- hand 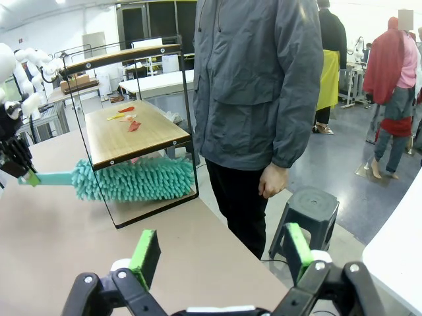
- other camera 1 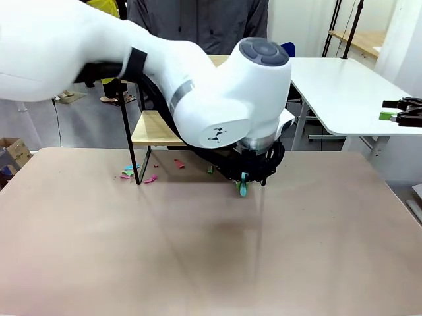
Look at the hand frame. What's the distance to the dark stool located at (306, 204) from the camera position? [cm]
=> 114.8
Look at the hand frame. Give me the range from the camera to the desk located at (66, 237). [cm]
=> 45.2
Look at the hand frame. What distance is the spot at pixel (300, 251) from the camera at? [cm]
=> 10.7
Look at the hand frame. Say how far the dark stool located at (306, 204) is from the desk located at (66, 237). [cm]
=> 107.8
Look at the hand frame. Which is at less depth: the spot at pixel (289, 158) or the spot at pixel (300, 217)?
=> spot at pixel (289, 158)
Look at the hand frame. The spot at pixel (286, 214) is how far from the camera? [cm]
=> 118.8
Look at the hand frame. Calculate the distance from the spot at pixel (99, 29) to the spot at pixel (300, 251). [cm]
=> 672.1
